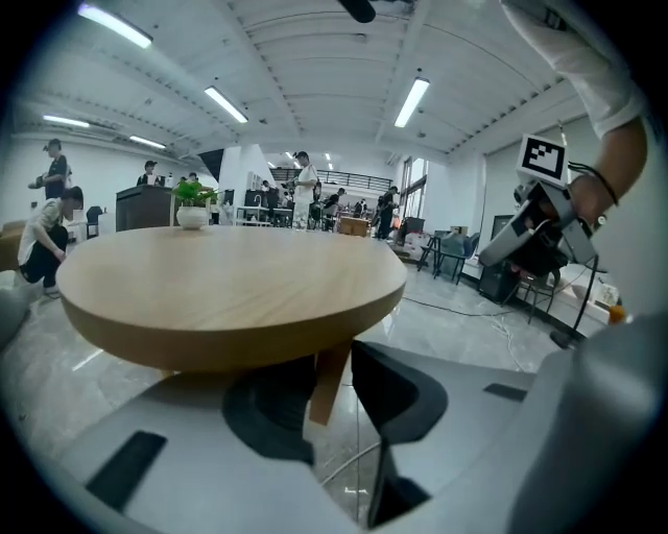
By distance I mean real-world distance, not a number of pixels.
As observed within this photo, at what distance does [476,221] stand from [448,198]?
1.111 meters

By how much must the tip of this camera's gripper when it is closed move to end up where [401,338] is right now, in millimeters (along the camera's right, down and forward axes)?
(341, 322, 621)

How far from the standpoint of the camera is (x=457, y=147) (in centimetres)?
256.0

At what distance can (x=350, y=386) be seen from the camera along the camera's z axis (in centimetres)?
44.4

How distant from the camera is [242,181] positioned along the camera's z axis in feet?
11.815

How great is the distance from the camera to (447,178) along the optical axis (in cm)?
316.2

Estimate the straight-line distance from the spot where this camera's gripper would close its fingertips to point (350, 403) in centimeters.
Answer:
45.6

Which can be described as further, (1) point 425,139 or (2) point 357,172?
(2) point 357,172

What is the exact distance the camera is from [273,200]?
3895 mm

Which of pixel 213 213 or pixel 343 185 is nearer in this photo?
pixel 213 213

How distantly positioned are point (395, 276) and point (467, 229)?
11.852 feet

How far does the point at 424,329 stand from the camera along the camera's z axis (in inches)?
32.66

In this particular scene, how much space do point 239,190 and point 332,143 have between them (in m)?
2.655

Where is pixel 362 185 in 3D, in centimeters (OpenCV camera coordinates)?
(95.5, -260.8, 474.8)

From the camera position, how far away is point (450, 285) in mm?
1889

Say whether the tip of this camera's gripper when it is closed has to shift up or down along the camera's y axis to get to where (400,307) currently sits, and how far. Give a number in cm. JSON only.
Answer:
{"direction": "down", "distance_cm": 25.5}

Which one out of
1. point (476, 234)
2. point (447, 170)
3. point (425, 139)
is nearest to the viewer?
point (476, 234)

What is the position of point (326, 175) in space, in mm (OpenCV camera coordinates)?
(-227, -2909, 4704)

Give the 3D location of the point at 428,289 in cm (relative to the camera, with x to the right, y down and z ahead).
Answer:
(106.3, 26.9, 159.8)

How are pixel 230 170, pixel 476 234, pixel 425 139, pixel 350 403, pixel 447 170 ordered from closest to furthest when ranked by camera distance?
pixel 350 403 < pixel 476 234 < pixel 425 139 < pixel 447 170 < pixel 230 170

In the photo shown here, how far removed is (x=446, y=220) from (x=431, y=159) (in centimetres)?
156.9

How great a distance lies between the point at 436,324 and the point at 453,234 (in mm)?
2255

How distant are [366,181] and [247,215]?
3731mm

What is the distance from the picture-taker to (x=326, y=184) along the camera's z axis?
4787 millimetres

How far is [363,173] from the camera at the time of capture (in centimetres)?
465.5

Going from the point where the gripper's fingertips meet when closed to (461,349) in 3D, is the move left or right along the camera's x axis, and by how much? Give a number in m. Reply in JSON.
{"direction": "right", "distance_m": 0.671}

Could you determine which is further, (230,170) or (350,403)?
(230,170)
